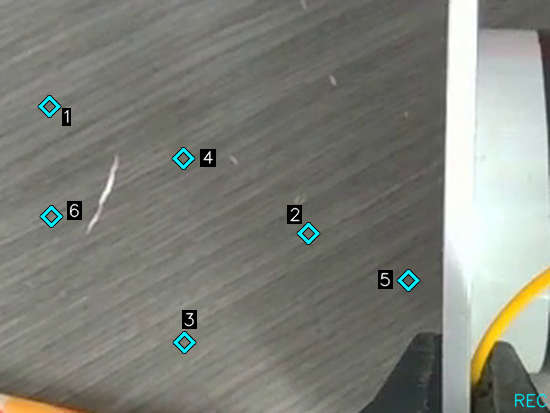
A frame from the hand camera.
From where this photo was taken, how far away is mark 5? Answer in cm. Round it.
29 centimeters
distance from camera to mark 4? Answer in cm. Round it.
28 centimeters
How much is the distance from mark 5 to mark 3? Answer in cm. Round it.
8 centimeters
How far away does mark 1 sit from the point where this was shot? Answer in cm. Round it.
28 centimeters
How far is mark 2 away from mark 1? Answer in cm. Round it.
9 centimeters
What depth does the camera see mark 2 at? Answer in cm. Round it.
28 centimeters
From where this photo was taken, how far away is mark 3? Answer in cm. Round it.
28 centimeters
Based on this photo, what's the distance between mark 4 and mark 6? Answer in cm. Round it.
4 centimeters
